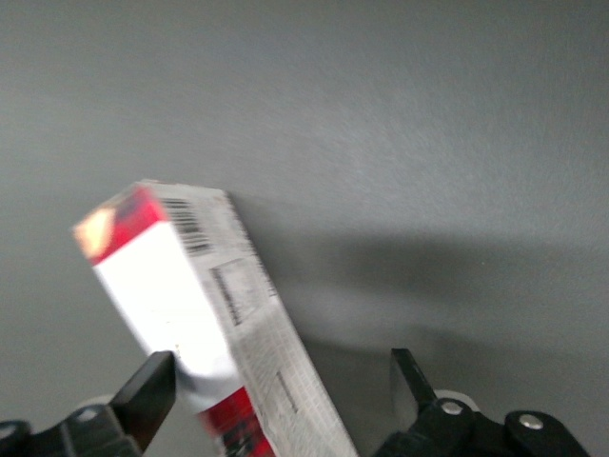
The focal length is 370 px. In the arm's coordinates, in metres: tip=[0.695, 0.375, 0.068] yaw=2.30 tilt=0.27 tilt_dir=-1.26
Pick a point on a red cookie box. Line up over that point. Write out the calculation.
Red cookie box: at (205, 305)
Going straight down, the gripper lands at: (313, 312)
Offset right in the picture ≈ -0.023 m
Offset up in the picture ≈ 0.025 m
Picture right, in the arm's axes = (cos(yaw), sin(yaw)) = (cos(2.30), sin(2.30)) = (-0.666, 0.746)
Picture up, in the arm's axes = (-sin(yaw), cos(yaw)) = (-0.746, -0.666)
Move = offset right * picture right + offset up * picture up = -0.023 * (-0.666, 0.746) + 0.025 * (-0.746, -0.666) = (-0.003, -0.034) m
Target = tip + move = (0.695, 0.375) + (-0.003, -0.034) = (0.692, 0.341) m
Distance to move = sqrt((-0.003)^2 + (-0.034)^2) = 0.034 m
Lined up before moving (within 0.02 m)? 0.034 >= 0.02, so no
